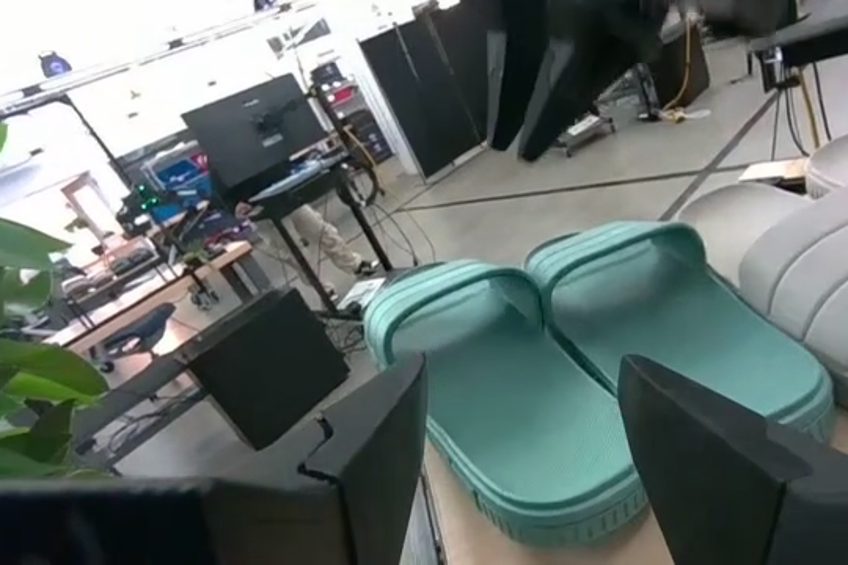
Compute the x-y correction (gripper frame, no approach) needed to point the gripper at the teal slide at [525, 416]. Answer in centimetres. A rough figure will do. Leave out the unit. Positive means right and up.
[1, -9]

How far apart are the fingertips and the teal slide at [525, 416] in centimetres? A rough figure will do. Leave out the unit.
15

